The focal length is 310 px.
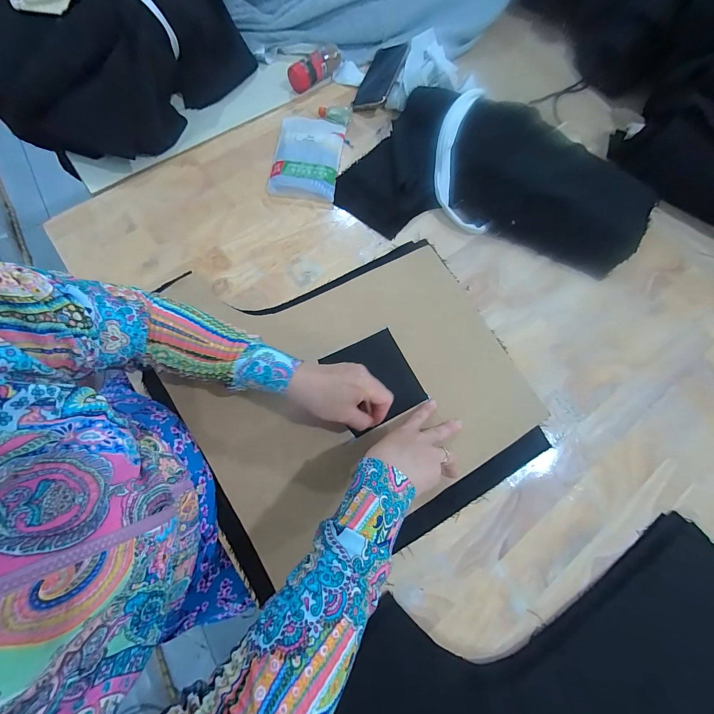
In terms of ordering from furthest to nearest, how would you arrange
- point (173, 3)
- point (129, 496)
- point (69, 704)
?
point (173, 3), point (129, 496), point (69, 704)

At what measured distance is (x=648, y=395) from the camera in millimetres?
433

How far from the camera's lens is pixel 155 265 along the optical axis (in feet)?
1.564

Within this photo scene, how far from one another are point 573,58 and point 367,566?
1005 mm

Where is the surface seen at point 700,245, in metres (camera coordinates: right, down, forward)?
(0.571, -0.184, 0.511)

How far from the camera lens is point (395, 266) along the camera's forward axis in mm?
476

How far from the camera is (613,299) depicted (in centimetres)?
47.5

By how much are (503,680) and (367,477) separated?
0.890 ft

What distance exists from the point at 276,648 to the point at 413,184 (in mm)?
583

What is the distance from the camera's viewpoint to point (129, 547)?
0.207 metres

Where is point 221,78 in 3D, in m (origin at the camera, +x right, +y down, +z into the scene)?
(-0.248, -0.513, 0.566)

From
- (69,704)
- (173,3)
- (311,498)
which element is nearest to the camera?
(69,704)

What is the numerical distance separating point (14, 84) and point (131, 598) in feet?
2.774

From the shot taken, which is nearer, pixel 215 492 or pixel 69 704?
pixel 69 704

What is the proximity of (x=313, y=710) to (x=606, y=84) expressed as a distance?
1014 mm

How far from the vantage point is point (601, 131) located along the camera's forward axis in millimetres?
589

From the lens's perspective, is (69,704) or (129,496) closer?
(69,704)

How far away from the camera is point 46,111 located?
20.07 inches

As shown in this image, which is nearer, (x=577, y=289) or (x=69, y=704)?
(x=69, y=704)

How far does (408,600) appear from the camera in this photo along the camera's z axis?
350 millimetres

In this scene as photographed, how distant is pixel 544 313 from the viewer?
0.468 metres

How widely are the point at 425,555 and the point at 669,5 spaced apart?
38.95 inches

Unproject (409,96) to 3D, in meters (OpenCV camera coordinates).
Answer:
(0.093, -0.464, 0.549)
